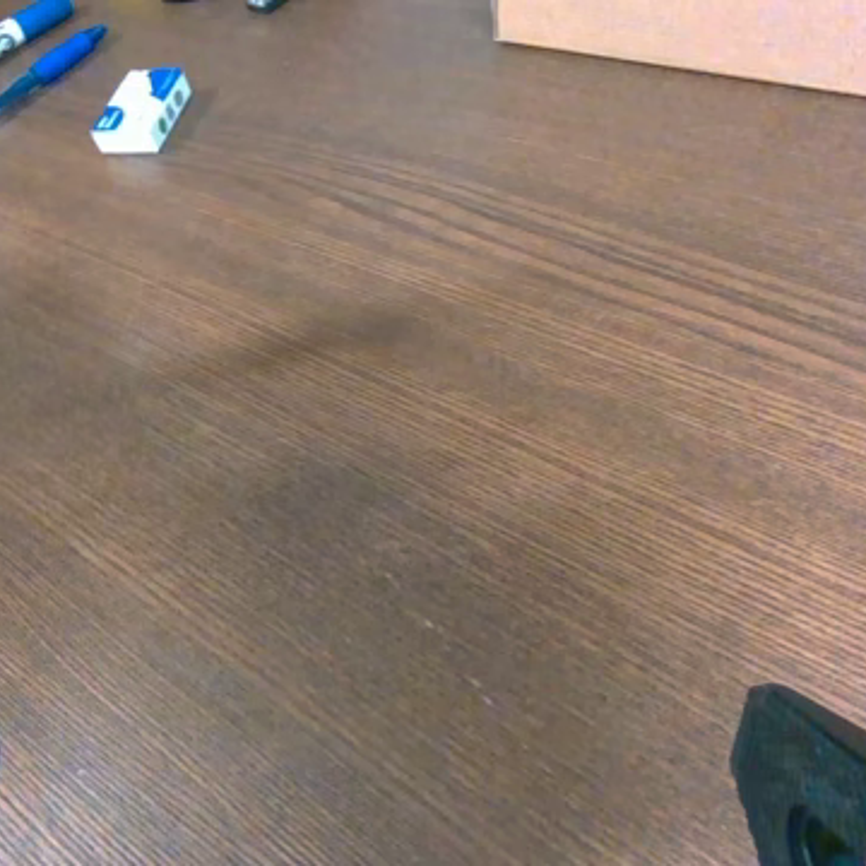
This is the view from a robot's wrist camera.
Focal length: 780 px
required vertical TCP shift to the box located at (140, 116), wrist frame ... Up by 5.3 centimeters.
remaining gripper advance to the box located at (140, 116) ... 33.5 centimeters.
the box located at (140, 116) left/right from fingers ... Left by 11.2 centimeters.
